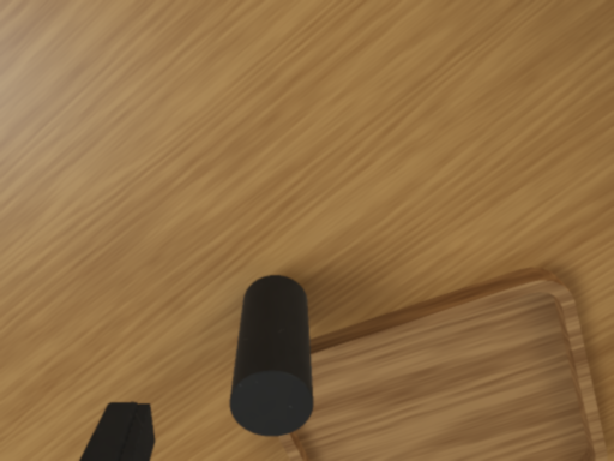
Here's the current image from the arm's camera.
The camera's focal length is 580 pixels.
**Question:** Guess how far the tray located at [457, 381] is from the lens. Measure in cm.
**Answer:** 31.6 centimetres.

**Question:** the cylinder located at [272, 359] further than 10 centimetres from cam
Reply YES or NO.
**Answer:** YES.

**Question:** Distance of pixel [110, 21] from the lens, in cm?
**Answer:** 23.7 centimetres.

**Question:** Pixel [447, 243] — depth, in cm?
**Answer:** 28.4 centimetres.

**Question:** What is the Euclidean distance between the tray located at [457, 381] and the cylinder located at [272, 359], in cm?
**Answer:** 13.5 centimetres.

